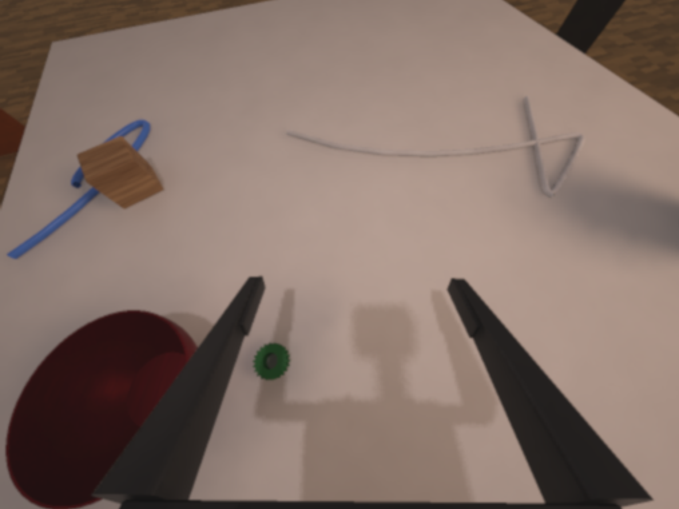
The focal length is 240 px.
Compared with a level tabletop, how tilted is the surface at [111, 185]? 90°.
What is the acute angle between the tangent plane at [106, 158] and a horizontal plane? 0°.
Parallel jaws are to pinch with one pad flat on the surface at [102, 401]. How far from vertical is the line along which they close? 54°.
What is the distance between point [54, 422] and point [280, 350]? 0.12 m.
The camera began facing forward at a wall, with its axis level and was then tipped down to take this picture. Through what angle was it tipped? 64°.
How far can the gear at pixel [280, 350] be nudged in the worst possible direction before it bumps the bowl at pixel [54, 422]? 0.03 m.
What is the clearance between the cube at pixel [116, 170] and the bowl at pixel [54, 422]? 0.13 m.
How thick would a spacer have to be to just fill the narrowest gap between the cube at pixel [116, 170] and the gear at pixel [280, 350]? 0.19 m.
